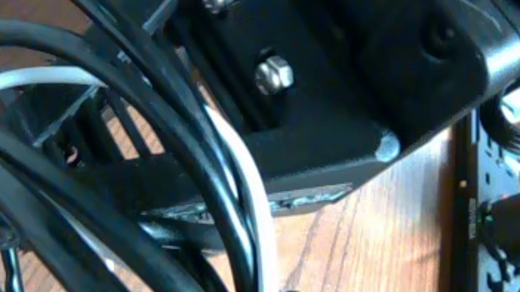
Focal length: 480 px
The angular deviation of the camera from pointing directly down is 46°.
